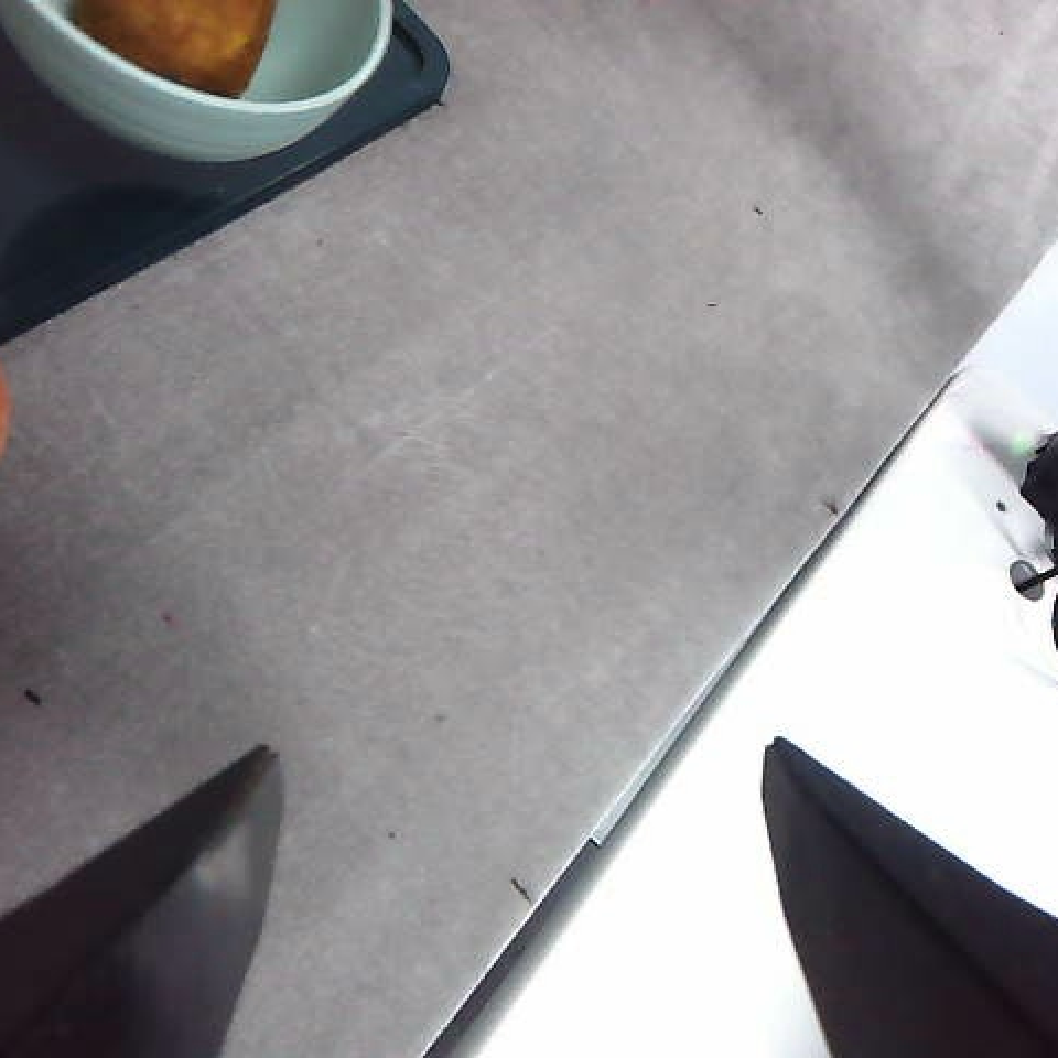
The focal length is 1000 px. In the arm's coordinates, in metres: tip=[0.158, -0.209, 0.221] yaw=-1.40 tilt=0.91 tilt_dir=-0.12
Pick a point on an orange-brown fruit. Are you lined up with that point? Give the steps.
Orange-brown fruit: at (203, 45)
Where the gripper would land if lowered vertically: (295, 950)
Gap right in the image ~ -0.068 m
Gap up in the image ~ 0.270 m
Image right, in the arm's axes = (cos(yaw), sin(yaw)) = (cos(-1.40), sin(-1.40)) = (0.170, -0.985)
Image up, in the arm's axes = (-sin(yaw), cos(yaw)) = (0.985, 0.170)
Move = gap right * image right + gap up * image up = -0.068 * (0.170, -0.985) + 0.270 * (0.985, 0.170) = (0.254, 0.113) m
Target = tip + move = (0.158, -0.209) + (0.254, 0.113) = (0.412, -0.096) m
Length of the move = sqrt(0.254**2 + 0.113**2) = 0.278 m
Lined up (within 0.02 m)? 0.278 >= 0.02, so no
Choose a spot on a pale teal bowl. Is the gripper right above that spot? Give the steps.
Pale teal bowl: at (325, 49)
Where the gripper would land if lowered vertically: (295, 950)
Gap right in the image ~ -0.030 m (as if seen from straight overhead; perspective puts the point's pixel right of the landing spot)
Gap up in the image ~ 0.281 m
Image right, in the arm's axes = (cos(yaw), sin(yaw)) = (cos(-1.40), sin(-1.40)) = (0.170, -0.985)
Image up, in the arm's axes = (-sin(yaw), cos(yaw)) = (0.985, 0.170)
Move = gap right * image right + gap up * image up = -0.030 * (0.170, -0.985) + 0.281 * (0.985, 0.170) = (0.272, 0.077) m
Target = tip + move = (0.158, -0.209) + (0.272, 0.077) = (0.430, -0.132) m
Length of the move = sqrt(0.272**2 + 0.077**2) = 0.283 m
Lined up (within 0.02 m)? 0.283 >= 0.02, so no
